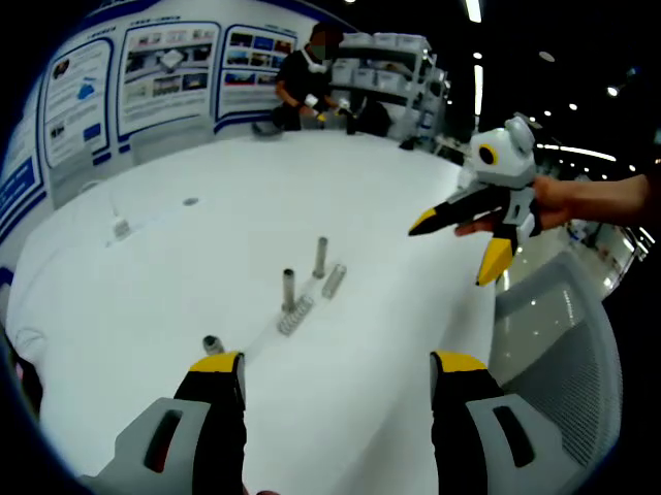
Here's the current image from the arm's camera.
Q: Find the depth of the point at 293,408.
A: 15.4 centimeters
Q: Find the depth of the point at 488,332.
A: 24.2 centimeters
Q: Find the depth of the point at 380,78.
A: 184.7 centimeters
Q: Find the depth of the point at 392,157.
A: 99.8 centimeters
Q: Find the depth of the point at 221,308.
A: 22.1 centimeters
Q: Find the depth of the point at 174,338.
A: 17.6 centimeters
